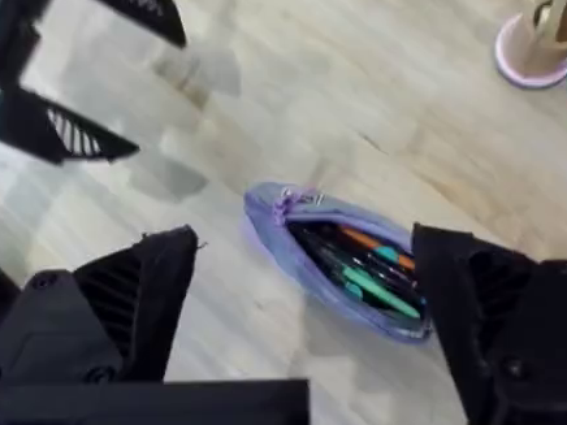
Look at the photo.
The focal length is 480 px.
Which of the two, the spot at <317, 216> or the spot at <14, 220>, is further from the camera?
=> the spot at <14, 220>
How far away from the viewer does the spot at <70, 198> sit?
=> 562 mm
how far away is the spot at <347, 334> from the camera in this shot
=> 490 mm
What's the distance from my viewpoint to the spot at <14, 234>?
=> 569 mm
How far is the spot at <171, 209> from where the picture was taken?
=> 540 mm
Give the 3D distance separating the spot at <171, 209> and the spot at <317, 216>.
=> 202 mm
